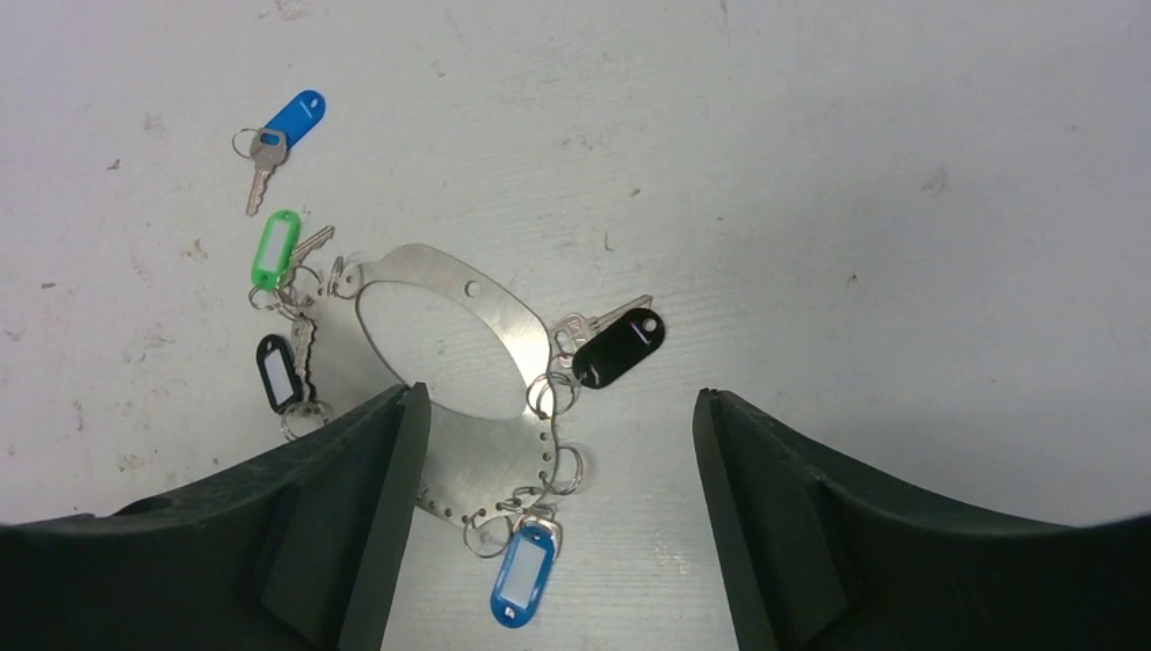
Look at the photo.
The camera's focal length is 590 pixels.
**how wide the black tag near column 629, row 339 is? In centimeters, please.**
2.2

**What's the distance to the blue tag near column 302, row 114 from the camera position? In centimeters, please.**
34.3

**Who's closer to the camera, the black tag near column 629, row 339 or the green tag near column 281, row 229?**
black tag

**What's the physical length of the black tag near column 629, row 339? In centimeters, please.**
4.8

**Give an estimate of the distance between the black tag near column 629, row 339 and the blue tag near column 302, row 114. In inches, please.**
9.3

